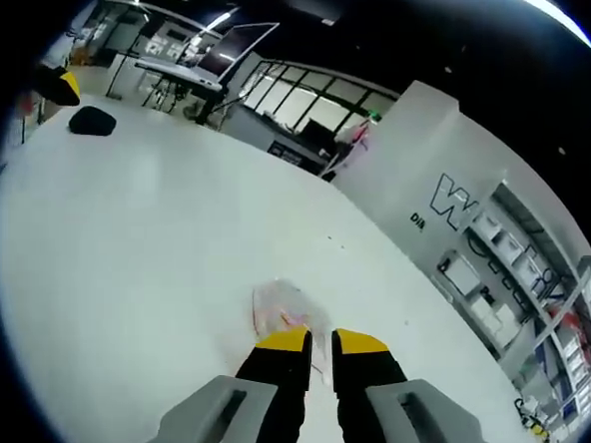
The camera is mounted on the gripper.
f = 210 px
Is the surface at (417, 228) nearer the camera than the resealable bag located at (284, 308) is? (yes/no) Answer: No
